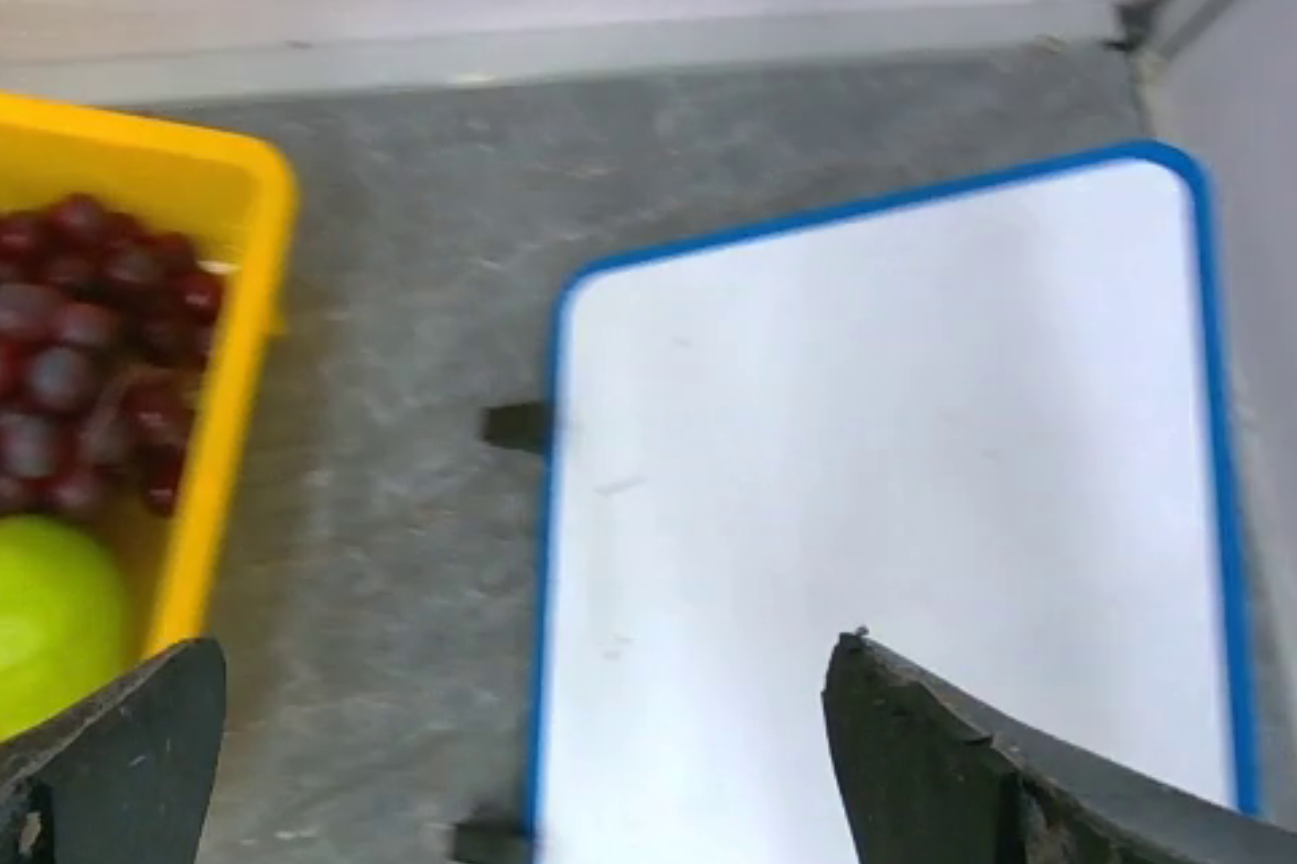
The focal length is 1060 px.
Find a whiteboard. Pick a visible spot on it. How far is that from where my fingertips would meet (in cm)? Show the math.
Where the fingertips would meet: at (522, 666), depth ≈ 14.9 cm
Whiteboard: at (924, 415), depth ≈ 31.7 cm
Forward = object depth - fingertip depth = 31.7 - 14.9 = 16.8 cm
Right of the fingertips ≈ 11.9 cm
Down from the fingertips ≈ -5.5 cm
Total distance = √(forward² + right² + down²) = √(16.8² + 11.9² + (-5.5)²) = 21.3 cm
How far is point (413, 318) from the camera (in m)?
0.416
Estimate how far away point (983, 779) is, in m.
0.098
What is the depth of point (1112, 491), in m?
0.285
